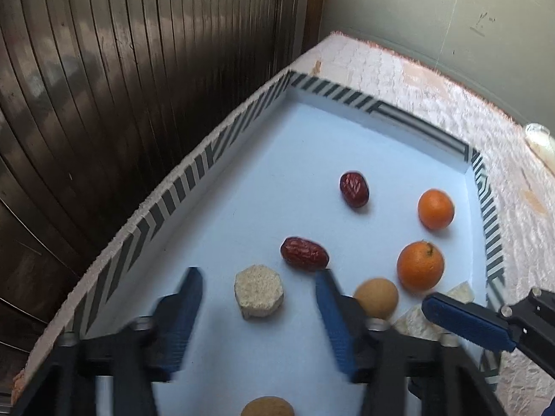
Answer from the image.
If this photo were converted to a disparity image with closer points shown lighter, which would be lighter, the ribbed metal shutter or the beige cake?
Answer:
The beige cake
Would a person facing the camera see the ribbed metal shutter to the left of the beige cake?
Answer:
No
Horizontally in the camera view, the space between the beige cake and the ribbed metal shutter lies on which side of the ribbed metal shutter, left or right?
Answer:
Right
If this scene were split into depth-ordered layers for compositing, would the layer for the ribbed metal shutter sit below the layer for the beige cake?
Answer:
Yes
